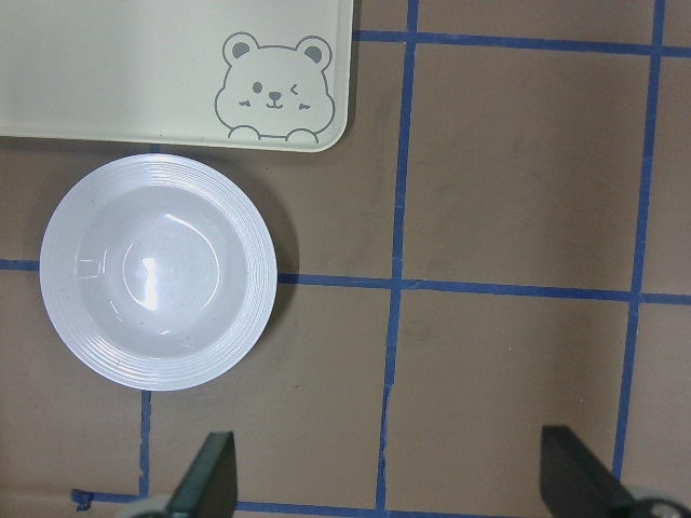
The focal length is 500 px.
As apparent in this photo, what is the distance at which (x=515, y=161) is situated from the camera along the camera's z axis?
486mm

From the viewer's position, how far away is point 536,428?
0.506m

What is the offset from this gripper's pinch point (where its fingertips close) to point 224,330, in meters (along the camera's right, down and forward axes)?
(-0.133, 0.012, 0.317)

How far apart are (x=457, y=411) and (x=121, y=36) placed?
19.45 inches

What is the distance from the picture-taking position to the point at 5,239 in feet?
1.621

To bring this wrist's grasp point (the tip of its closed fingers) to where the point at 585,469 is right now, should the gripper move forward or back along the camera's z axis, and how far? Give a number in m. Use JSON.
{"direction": "back", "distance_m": 0.040}

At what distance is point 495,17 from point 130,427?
544mm

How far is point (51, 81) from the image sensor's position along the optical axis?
480 millimetres

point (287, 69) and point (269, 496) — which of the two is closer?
point (287, 69)

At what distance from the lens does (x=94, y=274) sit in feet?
1.577

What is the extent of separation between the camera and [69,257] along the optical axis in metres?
0.469

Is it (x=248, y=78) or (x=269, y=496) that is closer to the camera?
(x=248, y=78)

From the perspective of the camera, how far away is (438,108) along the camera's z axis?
0.483 meters

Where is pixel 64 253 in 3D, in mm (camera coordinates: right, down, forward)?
(-270, -2, 467)

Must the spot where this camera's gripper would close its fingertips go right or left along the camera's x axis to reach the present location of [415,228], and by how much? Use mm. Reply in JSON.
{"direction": "right", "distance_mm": 51}

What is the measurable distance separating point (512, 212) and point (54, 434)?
51.4 centimetres

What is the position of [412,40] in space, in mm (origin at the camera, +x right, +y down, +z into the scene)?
(59, -207, 479)

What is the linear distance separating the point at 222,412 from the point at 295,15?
15.66 inches

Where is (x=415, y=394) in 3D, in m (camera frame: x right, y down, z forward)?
(0.064, 0.140, 0.504)

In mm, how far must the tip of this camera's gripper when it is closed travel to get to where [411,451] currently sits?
379

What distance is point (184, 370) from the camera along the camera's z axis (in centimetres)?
47.7

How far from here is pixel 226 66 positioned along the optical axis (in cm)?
47.9

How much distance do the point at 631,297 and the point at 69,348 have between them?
546 millimetres

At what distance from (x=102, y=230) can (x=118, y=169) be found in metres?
0.062
